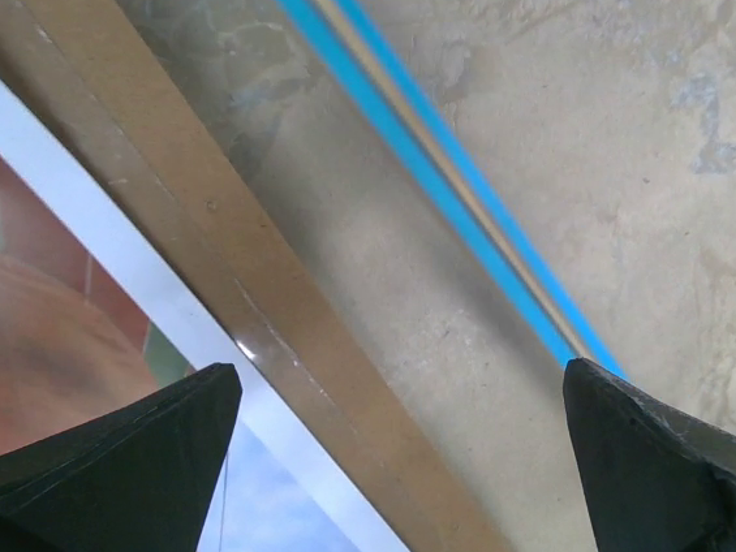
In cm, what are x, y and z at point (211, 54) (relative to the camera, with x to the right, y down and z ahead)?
(-6.1, -8.7, 22.8)

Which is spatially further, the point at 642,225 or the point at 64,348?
the point at 642,225

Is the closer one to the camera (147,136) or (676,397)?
(147,136)

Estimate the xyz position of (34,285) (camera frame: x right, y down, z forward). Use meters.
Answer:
(-0.102, 0.003, 0.184)

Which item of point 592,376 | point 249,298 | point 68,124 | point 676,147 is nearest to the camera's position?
point 592,376

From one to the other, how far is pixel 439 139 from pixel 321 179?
57mm

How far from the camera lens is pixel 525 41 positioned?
10.12 inches

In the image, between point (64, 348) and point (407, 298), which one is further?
point (407, 298)

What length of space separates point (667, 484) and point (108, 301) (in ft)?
0.561

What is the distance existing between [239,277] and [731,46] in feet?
0.940

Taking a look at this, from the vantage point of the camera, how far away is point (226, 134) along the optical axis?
23.2 cm

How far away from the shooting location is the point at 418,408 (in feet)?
0.864

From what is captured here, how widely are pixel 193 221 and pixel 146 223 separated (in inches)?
0.56

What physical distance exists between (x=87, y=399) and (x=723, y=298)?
316 mm

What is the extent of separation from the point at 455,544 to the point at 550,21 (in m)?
0.251

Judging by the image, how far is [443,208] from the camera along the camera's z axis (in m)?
0.256

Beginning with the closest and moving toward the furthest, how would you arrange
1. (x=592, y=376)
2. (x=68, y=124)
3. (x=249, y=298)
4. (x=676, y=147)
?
(x=592, y=376)
(x=68, y=124)
(x=249, y=298)
(x=676, y=147)

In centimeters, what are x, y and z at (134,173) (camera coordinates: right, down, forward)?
(-7.3, -3.2, 18.5)

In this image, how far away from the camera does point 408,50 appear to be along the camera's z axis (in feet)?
0.804

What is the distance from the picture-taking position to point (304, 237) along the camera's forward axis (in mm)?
243

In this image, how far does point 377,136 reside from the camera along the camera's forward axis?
0.807 ft

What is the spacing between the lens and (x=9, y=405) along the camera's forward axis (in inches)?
7.48

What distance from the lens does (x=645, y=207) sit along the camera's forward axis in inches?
11.08
